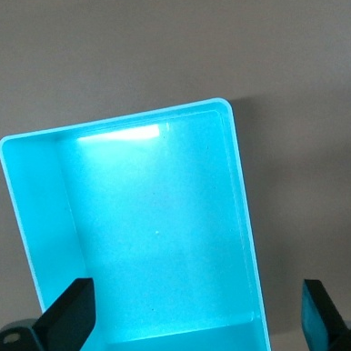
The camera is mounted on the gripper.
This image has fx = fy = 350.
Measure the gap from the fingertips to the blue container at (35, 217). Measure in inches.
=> 11.8 in
